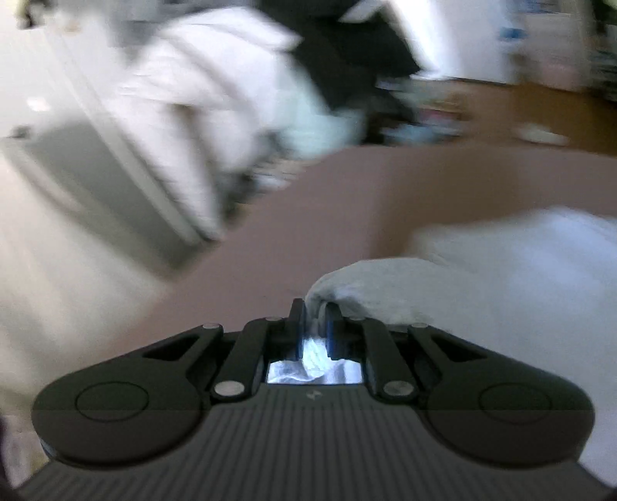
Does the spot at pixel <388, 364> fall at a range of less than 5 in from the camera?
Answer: Yep.
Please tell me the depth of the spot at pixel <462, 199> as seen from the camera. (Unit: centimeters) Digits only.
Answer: 33.2
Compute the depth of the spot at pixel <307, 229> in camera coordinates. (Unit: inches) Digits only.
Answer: 17.0
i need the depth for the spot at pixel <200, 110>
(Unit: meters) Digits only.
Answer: 0.720
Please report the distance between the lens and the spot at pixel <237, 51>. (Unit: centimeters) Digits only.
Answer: 68.3
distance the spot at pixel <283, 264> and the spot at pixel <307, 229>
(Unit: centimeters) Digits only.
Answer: 6.8
